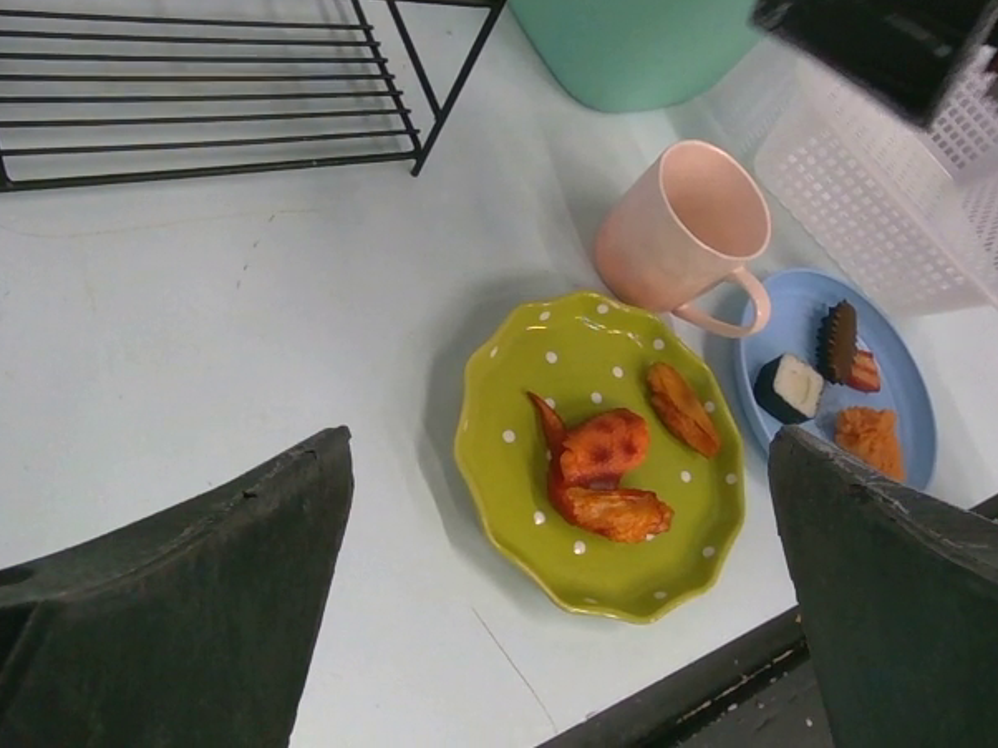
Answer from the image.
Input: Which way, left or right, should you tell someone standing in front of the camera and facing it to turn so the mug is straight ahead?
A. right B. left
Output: B
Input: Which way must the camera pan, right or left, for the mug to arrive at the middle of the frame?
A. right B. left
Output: A
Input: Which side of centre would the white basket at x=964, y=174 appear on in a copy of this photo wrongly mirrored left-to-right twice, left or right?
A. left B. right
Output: B
